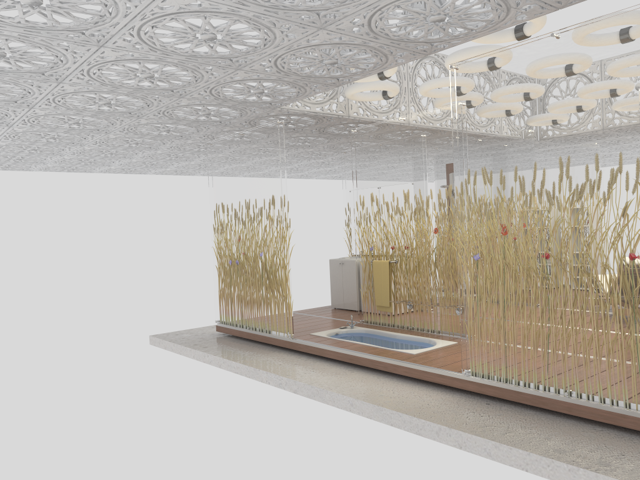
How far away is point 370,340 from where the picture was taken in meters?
6.49

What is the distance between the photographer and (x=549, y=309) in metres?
4.03

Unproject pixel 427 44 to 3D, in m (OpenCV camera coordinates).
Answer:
(0.90, -1.64, 4.63)

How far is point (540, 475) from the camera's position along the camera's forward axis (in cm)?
342

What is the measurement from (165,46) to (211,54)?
398 mm

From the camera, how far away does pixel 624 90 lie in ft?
11.7

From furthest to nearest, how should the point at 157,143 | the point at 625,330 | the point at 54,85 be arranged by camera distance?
1. the point at 157,143
2. the point at 54,85
3. the point at 625,330

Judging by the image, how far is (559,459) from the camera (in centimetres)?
335

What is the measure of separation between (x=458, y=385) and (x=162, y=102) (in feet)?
14.2

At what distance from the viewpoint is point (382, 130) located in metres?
6.96

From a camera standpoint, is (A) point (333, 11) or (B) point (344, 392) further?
(B) point (344, 392)

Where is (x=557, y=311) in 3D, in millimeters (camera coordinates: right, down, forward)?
(1706, 515, 3987)

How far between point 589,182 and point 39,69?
4.55 m

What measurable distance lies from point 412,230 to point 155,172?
8.26m

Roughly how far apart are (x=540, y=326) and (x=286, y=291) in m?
3.23

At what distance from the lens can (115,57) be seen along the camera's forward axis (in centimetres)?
462

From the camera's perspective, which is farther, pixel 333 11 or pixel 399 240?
pixel 399 240

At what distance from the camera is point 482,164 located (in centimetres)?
442

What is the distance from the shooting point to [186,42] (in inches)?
171

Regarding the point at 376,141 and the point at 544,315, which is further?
the point at 376,141

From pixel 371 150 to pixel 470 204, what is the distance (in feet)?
9.22

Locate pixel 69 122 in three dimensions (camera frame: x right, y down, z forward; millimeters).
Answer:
(-3184, -1495, 7032)

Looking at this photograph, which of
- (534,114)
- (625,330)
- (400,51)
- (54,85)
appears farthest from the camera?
(54,85)
